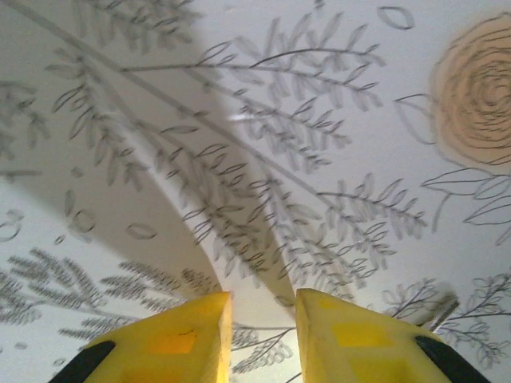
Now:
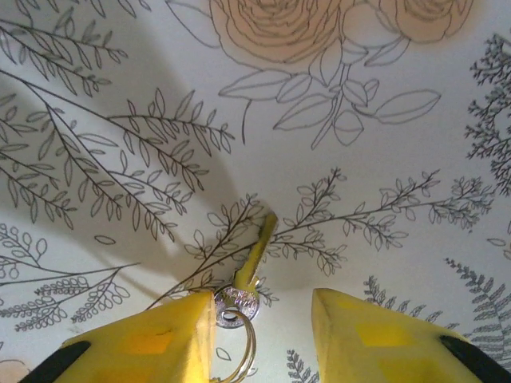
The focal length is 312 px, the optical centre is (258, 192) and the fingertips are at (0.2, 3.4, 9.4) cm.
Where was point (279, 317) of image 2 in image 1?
out of view
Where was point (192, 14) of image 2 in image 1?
[414, 114]
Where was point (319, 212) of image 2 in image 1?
[490, 305]
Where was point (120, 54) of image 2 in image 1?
[344, 140]
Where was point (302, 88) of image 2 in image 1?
[500, 188]
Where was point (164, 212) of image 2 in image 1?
[344, 284]
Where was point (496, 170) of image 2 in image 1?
out of view
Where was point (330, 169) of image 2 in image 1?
[509, 267]
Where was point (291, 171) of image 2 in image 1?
[472, 263]
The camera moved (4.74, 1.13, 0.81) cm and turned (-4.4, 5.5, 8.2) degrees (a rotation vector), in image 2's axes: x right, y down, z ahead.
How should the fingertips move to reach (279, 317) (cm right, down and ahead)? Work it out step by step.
Same point in image 1: out of view, so can't triangulate
Estimated depth ≈ 10.4 cm
Right of the camera = (x − centre x) × depth ÷ focal length = (279 − 258) × 10.4 ÷ 312 = 0.7 cm
Down from the camera = (y − centre y) × depth ÷ focal length = (317 − 192) × 10.4 ÷ 312 = 4.2 cm
From the fingertips = (right, down, depth) − fingertips = (0.7, 4.2, 10.4) − (0.2, 3.4, 9.4) = (0.5, 0.8, 1.0) cm
Between the fingers? maybe
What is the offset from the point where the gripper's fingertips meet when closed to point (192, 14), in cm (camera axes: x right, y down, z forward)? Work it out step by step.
Same point in image 1: (414, 114)
Lens distortion: small
With the camera's turn undone = (414, 114) rotated by (4.4, -5.5, -8.2) degrees = (368, 73)
Parallax in x = 368 − 192 = 176 px
Pixels from centre = 368 − 258 = 110 px
Depth = (focal length × move right − pixels from centre × move ahead) ÷ parallax = (312 × 4.74 − 110 × 0.81) ÷ 176 = (1478.88 − 89.1) ÷ 176 = 1389.78 ÷ 176 = 7.9 cm
Right of the camera = (x − centre x) × depth ÷ focal length = (192 − 258) × 7.9 ÷ 312 = -1.7 cm
Down from the camera = (y − centre y) × depth ÷ focal length = (14 − 192) × 7.9 ÷ 312 = -4.5 cm
From the fingertips = (right, down, depth) − fingertips = (-1.7, -4.5, 7.9) − (0.2, 3.4, 9.4) = (-1.9, -7.9, -1.5) cm
Between the fingers? no
